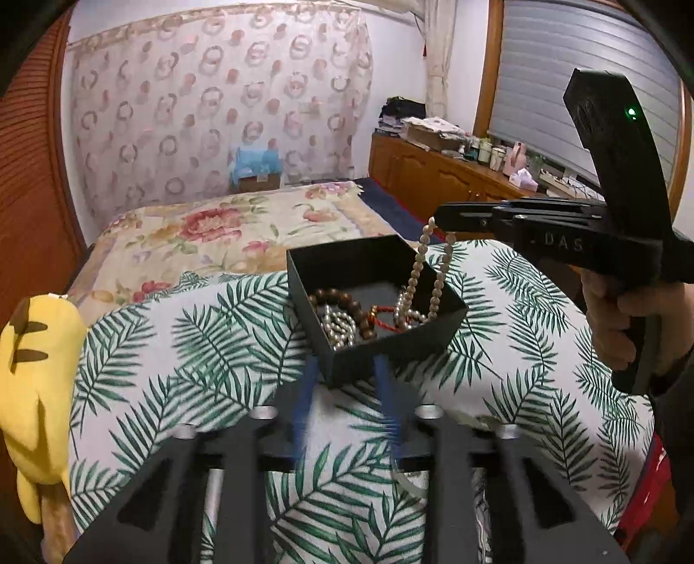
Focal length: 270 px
Is a black box visible?
Yes.
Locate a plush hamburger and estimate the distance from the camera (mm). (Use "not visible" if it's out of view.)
not visible
